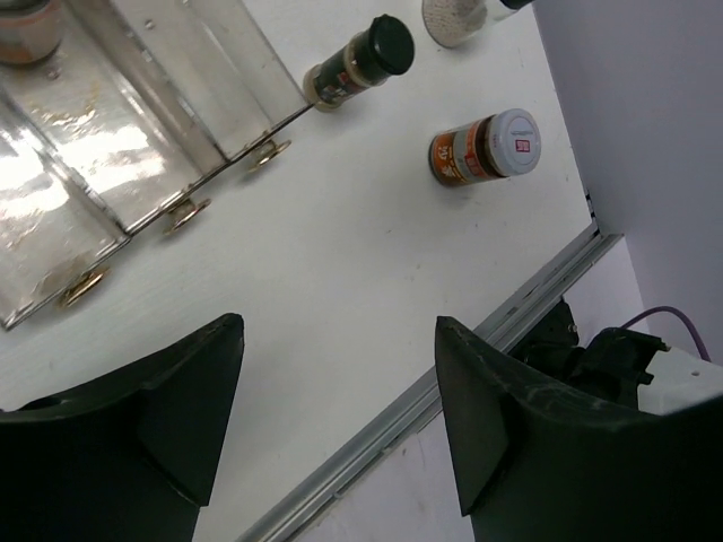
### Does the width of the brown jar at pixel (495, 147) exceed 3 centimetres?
yep

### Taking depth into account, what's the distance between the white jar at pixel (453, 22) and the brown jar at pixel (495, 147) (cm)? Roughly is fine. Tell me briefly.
Straight line: 15 centimetres.

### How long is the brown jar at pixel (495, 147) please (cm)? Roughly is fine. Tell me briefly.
Maybe 11 centimetres.

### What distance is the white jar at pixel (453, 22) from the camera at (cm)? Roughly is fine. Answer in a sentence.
The depth is 45 centimetres.

